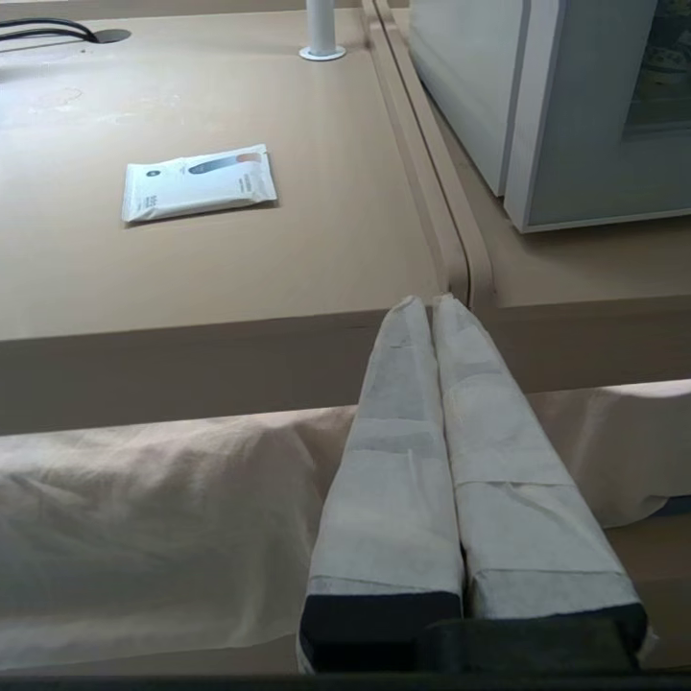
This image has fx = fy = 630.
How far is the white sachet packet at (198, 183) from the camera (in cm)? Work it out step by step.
Real span ≈ 12.3 cm
Endpoints: (124, 195), (269, 173)
Span in pixels = √((269 - 124)² + (195 - 173)²) = 147 px
Depth = focal length · real span / span in pixels = 630 · 12.3 / 147 = 52.7 cm
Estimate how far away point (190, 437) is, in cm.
72.5
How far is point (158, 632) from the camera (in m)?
0.769
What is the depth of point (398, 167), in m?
0.559
